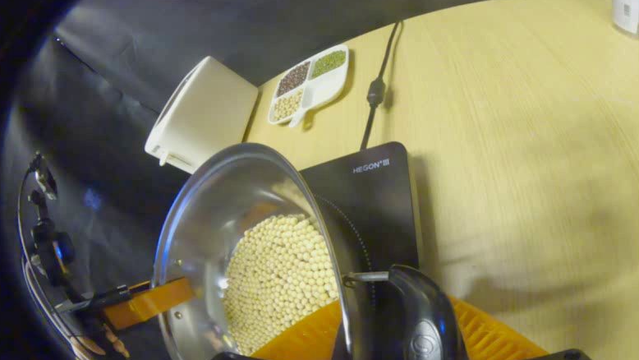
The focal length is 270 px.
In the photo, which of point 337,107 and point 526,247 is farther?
point 337,107

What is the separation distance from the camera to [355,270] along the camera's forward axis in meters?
0.130

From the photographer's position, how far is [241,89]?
49.2 centimetres

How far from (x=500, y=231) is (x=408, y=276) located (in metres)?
0.121

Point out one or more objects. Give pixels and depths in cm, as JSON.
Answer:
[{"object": "cooktop", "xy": [370, 195], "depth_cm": 19.8}]

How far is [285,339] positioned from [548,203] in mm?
204

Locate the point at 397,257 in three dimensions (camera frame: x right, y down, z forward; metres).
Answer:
(0.050, 0.059, 0.163)

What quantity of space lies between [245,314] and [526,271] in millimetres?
270

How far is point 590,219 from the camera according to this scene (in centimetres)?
11.2

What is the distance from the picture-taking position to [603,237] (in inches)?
3.92

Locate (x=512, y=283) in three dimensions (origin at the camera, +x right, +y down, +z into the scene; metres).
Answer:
(0.134, 0.087, 0.138)

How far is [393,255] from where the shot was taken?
166 millimetres

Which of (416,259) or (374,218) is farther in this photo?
(374,218)

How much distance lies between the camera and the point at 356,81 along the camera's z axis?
1.125 feet

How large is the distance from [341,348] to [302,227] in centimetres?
14.3

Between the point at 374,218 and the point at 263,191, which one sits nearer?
the point at 374,218

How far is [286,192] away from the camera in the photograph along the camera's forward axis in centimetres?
22.3

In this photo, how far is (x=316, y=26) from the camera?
0.414 m
